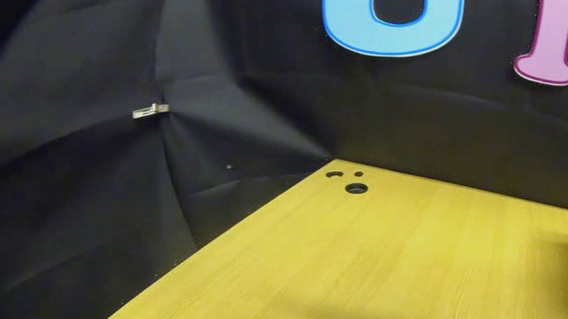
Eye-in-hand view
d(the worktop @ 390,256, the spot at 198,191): 60.2 cm
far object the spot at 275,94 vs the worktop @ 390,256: the spot at 275,94
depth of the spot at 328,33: 59.1 cm
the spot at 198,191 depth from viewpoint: 83.8 cm
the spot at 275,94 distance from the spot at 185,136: 27.9 cm
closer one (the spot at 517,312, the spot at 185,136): the spot at 517,312
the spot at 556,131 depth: 37.2 cm
